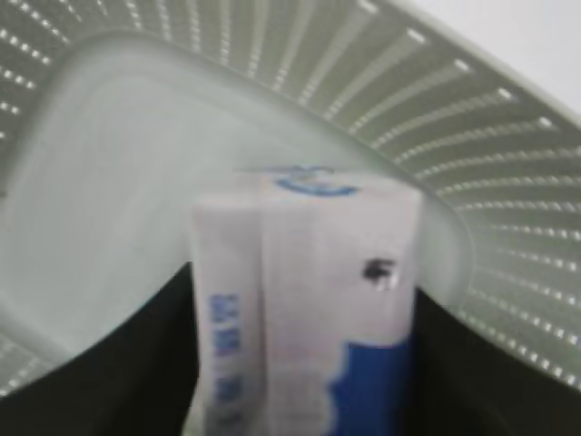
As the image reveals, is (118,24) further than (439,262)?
No

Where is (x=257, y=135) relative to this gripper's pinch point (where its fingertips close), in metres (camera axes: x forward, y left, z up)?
(0.047, 0.012, 0.050)

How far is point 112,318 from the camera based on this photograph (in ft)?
0.555

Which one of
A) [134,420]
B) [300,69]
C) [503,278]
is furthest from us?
[503,278]

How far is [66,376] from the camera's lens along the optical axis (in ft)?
0.230

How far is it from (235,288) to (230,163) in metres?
0.091

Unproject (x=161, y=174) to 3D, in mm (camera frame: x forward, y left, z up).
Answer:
(167, 49, 10)

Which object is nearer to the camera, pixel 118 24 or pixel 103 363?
pixel 103 363

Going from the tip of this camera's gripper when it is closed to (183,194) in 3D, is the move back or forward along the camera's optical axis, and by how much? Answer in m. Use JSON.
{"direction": "forward", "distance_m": 0.047}

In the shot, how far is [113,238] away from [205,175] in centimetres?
4.1

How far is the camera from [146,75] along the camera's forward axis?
163 millimetres

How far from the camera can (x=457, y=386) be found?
0.216 feet

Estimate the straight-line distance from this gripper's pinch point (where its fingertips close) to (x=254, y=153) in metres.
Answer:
0.066

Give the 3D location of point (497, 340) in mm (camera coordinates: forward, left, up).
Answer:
(171, -78, -53)

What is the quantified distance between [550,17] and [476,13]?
0.092 ft

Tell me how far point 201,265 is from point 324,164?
9.6 cm

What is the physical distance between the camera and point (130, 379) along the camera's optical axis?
2.72 inches

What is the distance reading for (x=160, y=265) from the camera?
170 millimetres

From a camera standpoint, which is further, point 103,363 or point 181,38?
point 181,38

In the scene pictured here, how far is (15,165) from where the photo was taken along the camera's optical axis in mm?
156

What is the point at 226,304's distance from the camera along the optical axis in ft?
0.274

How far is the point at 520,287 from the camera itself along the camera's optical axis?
16.8 cm

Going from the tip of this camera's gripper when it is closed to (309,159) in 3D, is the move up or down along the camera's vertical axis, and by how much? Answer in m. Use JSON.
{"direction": "up", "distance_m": 0.041}

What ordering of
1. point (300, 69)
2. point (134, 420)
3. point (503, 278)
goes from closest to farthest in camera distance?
point (134, 420)
point (300, 69)
point (503, 278)

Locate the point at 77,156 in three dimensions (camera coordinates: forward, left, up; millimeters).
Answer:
(163, 78, 16)
